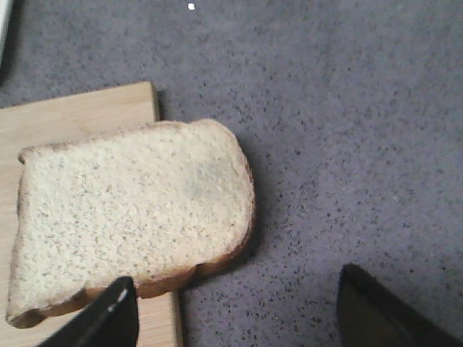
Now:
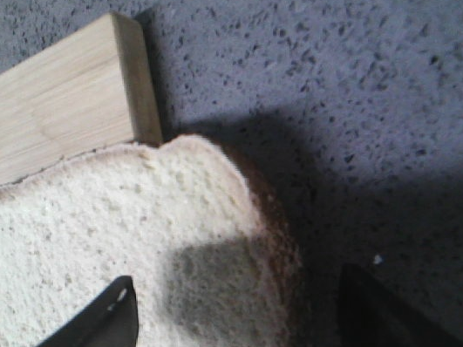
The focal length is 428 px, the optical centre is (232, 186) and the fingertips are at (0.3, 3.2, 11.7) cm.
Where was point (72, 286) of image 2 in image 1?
[113, 191]
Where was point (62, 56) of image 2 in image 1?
[106, 95]
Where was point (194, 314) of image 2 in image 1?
[201, 194]
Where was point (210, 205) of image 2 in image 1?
[214, 147]
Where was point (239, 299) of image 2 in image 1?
[228, 184]
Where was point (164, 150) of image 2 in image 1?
[192, 124]
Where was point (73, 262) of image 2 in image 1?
[116, 178]
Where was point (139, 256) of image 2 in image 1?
[167, 171]
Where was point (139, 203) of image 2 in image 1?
[171, 147]
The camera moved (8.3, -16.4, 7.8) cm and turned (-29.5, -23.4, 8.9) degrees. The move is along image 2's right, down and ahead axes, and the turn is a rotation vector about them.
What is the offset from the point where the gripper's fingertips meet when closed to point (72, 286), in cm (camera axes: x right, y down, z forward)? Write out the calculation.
Same point in image 1: (113, 191)
Lens distortion: small
Corrected for the turn = (113, 191) rotated by (29.5, 23.4, -8.9) degrees = (274, -41)
Parallax in y = -41 − 286 = -327 px
Pixels from centre = -41 − 186 = -227 px
Depth = (focal length × move down − pixels from centre × move ahead) ÷ parallax = (428 × (-16.4) − (-227) × 7.8) ÷ (-327) = (-7019.2 − (-1770.6)) ÷ (-327) = -5248.6 ÷ (-327) = 16.1 cm
Right of the camera = (x − centre x) × depth ÷ focal length = (72 − 232) × 16.1 ÷ 428 = -6.0 cm
Down from the camera = (y − centre y) × depth ÷ focal length = (286 − 186) × 16.1 ÷ 428 = 3.8 cm
From the fingertips = (right, down, depth) − fingertips = (-6.0, 3.8, 16.1) − (0.3, 3.2, 11.7) = (-6.3, 0.6, 4.4) cm
Would closing now pinch that exact spot? no
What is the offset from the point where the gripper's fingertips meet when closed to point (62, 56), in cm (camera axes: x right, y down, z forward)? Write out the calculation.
Same point in image 1: (106, 95)
Lens distortion: small
Corrected for the turn = (106, 95) rotated by (29.5, 23.4, -8.9) degrees = (243, -168)
Parallax in y = -168 − 56 = -224 px
Pixels from centre = -168 − 186 = -354 px
Depth = (focal length × move down − pixels from centre × move ahead) ÷ parallax = (428 × (-16.4) − (-354) × 7.8) ÷ (-224) = (-7019.2 − (-2761.2)) ÷ (-224) = -4258 ÷ (-224) = 19.0 cm
Right of the camera = (x − centre x) × depth ÷ focal length = (62 − 232) × 19.0 ÷ 428 = -7.5 cm
Down from the camera = (y − centre y) × depth ÷ focal length = (56 − 186) × 19.0 ÷ 428 = -5.8 cm
From the fingertips = (right, down, depth) − fingertips = (-7.5, -5.8, 19.0) − (0.3, 3.2, 11.7) = (-7.8, -9.0, 7.3) cm
Would closing now pinch that exact spot? no
